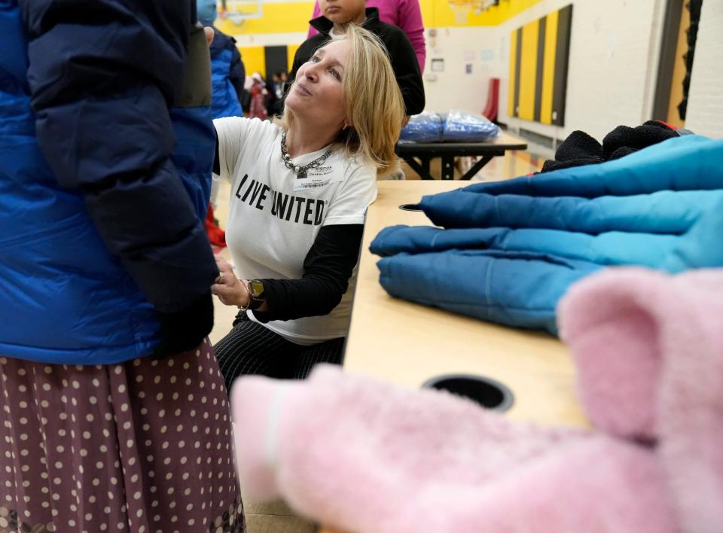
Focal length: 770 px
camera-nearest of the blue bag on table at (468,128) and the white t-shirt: the white t-shirt
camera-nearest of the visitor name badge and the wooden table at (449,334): the wooden table
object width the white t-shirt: 0.41 m
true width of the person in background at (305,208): 0.41 m
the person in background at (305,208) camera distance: 1.95 m
